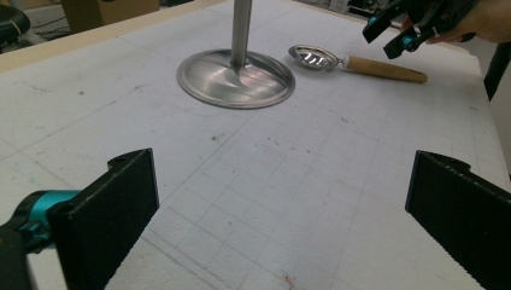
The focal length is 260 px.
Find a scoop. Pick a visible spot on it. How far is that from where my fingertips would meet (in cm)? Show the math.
Where the fingertips would meet: pixel (277, 162), depth ≈ 11.4 cm
Scoop: pixel (312, 57), depth ≈ 38.2 cm
Forward = object depth - fingertip depth = 38.2 - 11.4 = 26.8 cm
Right of the fingertips ≈ 7.4 cm
Down from the fingertips ≈ -13.5 cm
Total distance = √(forward² + right² + down²) = √(26.8² + 7.4² + (-13.5)²) = 30.9 cm
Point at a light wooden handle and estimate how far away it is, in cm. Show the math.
Position in the image: (366, 67)
Edge pixels: (342, 62), (427, 79)
Apparent size = √((427 - 342)² + (79 - 62)²) = 87 px
True size ≈ 13.0 cm
Depth = focal length · true size / apparent size = 260 · 13.0 / 87 = 38.9 cm
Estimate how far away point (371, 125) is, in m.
0.292
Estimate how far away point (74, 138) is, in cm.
22.4
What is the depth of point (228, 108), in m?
0.283
